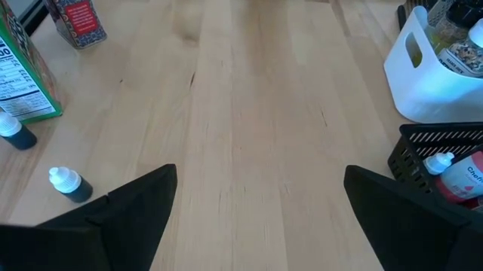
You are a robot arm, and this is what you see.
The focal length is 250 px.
Query: The white cap seen at column 66, row 180 is the target. Which way does the white bin seen at column 436, row 95 have to move in the image to reach it, right or left?
Result: Left
Query: Judging by the photo, is the white cap seen at column 66, row 180 more to the left or more to the right than the tiny white-capped bottle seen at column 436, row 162?
Result: Left
Query: Which vertical direction in the frame gets the tiny white-capped bottle over to the white bin seen at column 436, row 95?
Result: Up
Query: After the gripper moves 7 cm in its pointing direction, are the fingertips short of the point level with the tiny white-capped bottle?
Result: Yes
Query: moving the gripper 8 cm forward: do the fingertips end up short of the black basket seen at column 426, row 139?
Result: Yes
Query: Answer down or up: on screen, which way is the white bin seen at column 436, row 95 from the black basket seen at column 426, row 139?
Result: Up
Query: Are the fingertips left or right of the black basket seen at column 426, row 139 from this viewpoint?
Result: Left
